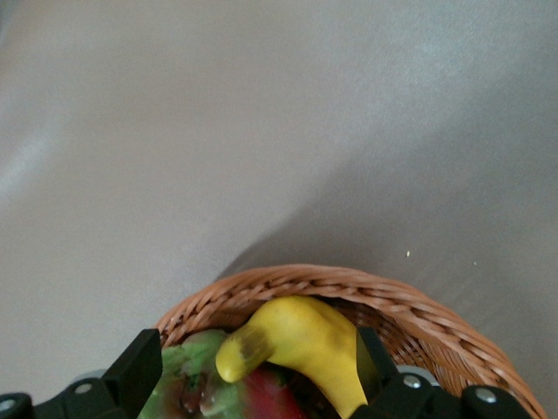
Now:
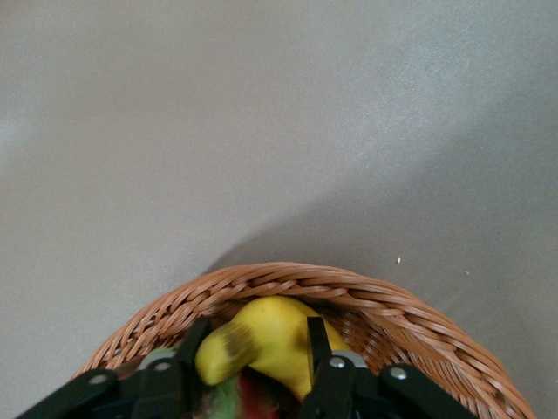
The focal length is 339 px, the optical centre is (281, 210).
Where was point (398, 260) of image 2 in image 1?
[408, 253]
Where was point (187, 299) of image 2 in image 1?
[211, 300]
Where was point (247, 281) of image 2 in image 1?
[264, 283]
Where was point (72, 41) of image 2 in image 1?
[88, 57]
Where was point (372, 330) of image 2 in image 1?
[384, 320]
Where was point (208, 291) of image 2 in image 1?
[230, 292]
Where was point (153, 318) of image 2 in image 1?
[181, 317]
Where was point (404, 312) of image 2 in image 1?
[411, 308]
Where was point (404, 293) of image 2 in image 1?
[411, 290]
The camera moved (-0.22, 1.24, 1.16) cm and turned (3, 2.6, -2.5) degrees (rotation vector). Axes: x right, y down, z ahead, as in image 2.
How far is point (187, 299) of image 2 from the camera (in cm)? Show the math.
Match in image 1: (211, 300)
Lens distortion: small
Corrected for the turn = (211, 300) rotated by (-3, -2.6, 2.5) degrees = (189, 317)
Disparity in y = 317 − 299 = 18 px
Pixels from centre = 317 − 210 = 107 px
Depth = (focal length × move down − pixels from centre × move ahead) ÷ disparity = (339 × 1.24 − 107 × 1.16) ÷ 18 = (420.36 − 124.12) ÷ 18 = 296.24 ÷ 18 = 16.5 cm
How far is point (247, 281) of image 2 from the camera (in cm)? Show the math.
Match in image 1: (264, 283)
Lens distortion: small
Corrected for the turn = (264, 283) rotated by (-3, -2.6, 2.5) degrees = (245, 301)
Disparity in y = 301 − 281 = 20 px
Pixels from centre = 301 − 210 = 91 px
Depth = (focal length × move down − pixels from centre × move ahead) ÷ disparity = (339 × 1.24 − 91 × 1.16) ÷ 20 = (420.36 − 105.56) ÷ 20 = 314.8 ÷ 20 = 15.7 cm
